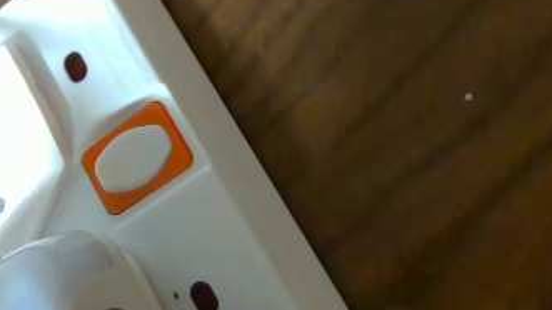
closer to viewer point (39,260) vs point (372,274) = point (39,260)
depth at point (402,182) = 4.2 in
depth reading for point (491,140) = 3.9 in
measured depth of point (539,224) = 3.7 in
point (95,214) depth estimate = 4.4 in
